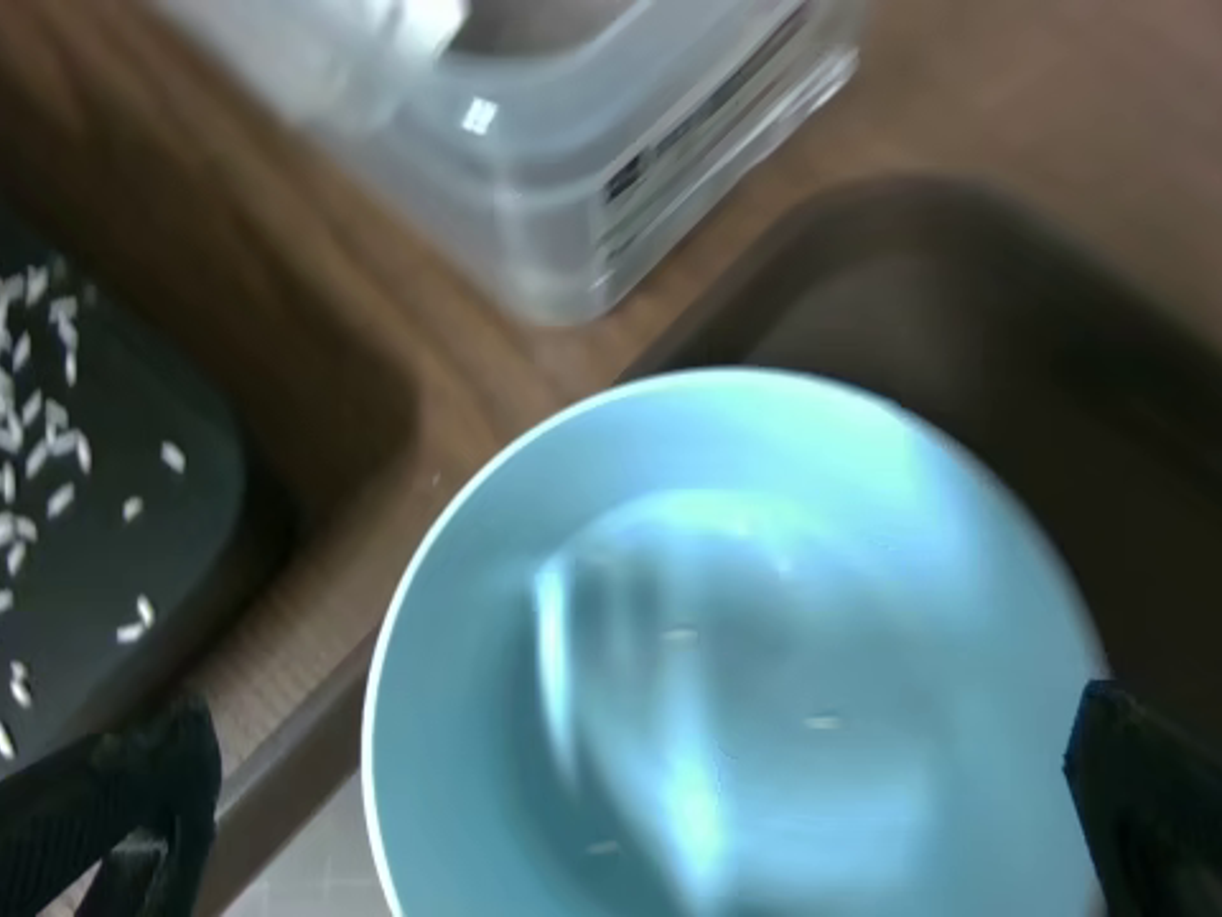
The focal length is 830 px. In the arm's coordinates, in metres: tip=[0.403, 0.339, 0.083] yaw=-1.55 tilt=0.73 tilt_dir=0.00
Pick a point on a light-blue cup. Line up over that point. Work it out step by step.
Light-blue cup: pixel (739, 663)
Spot straight below the gripper: (643, 736)
Error right in the picture ≈ 0.020 m
Error up in the picture ≈ 0.015 m
Picture right, in the arm's axes = (cos(yaw), sin(yaw)) = (cos(-1.55), sin(-1.55)) = (0.021, -1.000)
Picture up, in the arm's axes = (-sin(yaw), cos(yaw)) = (1.000, 0.021)
Move = error right × picture right + error up × picture up = 0.020 × (0.021, -1.000) + 0.015 × (1.000, 0.021) = (0.015, -0.020) m
Goal = tip + move = (0.403, 0.339) + (0.015, -0.020) = (0.418, 0.319) m
Distance to move = √(0.015² + (-0.020)²) = 0.025 m
Lined up before the move (within 0.02 m)? 0.025 ≥ 0.02, so no
